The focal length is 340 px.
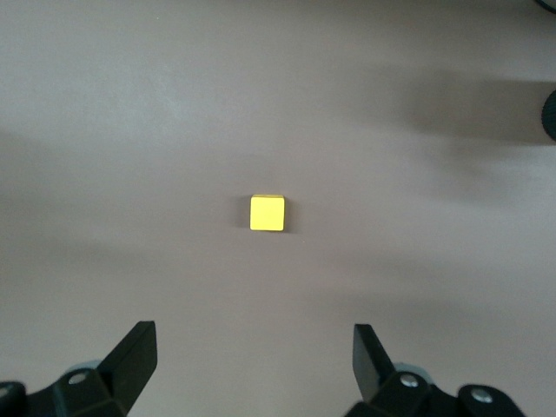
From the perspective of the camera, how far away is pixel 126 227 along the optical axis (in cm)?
55.6

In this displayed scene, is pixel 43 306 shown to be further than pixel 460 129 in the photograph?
Yes

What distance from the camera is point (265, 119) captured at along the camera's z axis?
525 millimetres

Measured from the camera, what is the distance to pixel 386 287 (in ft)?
1.824

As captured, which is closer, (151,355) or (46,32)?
(151,355)

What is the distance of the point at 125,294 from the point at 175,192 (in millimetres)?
201

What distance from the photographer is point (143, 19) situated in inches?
20.06

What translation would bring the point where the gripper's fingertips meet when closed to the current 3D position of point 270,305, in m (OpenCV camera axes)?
(-0.005, 0.101, 0.403)

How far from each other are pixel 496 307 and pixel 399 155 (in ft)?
0.999

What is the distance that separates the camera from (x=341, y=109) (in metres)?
0.519

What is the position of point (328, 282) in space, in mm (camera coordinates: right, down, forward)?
(81, 121, 558)

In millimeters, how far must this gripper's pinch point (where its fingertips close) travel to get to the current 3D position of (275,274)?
398

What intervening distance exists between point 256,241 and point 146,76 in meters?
0.313

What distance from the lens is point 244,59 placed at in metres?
0.513

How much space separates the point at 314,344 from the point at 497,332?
0.307 m

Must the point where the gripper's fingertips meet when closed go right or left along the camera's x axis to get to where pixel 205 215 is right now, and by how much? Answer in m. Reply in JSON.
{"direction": "left", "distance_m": 0.111}

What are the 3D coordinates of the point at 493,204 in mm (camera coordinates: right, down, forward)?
(341, -8, 532)

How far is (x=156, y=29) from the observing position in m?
0.511

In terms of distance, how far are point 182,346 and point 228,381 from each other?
10.4 centimetres

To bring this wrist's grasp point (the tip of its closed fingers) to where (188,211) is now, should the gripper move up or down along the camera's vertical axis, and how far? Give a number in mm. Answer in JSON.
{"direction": "up", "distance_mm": 57}

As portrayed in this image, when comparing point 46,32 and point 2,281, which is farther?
point 2,281

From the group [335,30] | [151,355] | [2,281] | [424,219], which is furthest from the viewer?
[2,281]

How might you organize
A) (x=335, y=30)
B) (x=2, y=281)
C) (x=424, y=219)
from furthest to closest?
(x=2, y=281) > (x=424, y=219) > (x=335, y=30)

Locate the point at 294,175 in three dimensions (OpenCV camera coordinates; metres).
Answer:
(0.023, -0.054, 0.536)

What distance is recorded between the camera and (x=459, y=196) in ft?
1.744

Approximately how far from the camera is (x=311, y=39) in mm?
506

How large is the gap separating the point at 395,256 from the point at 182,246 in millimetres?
352
